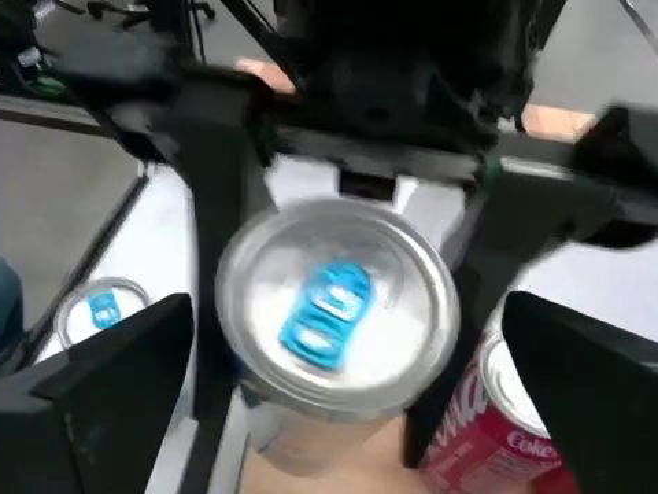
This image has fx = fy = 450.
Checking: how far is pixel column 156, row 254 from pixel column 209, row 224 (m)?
The segment joining pixel column 156, row 254 and pixel column 209, row 224 has a length of 0.348 meters.
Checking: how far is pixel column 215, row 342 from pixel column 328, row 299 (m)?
The segment joining pixel column 215, row 342 and pixel column 328, row 299 has a length of 0.047 meters.
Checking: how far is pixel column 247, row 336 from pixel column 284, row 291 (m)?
The segment joining pixel column 247, row 336 and pixel column 284, row 291 has a length of 0.013 meters.
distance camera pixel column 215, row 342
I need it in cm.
From where the picture was taken, pixel column 215, row 342 is about 12.5 centimeters away.
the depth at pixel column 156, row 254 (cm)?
Along the camera's viewing axis, pixel column 156, row 254 is 43.8 centimeters out.
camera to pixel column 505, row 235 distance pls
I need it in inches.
The range from the camera to pixel column 505, row 235 is 4.3 inches.
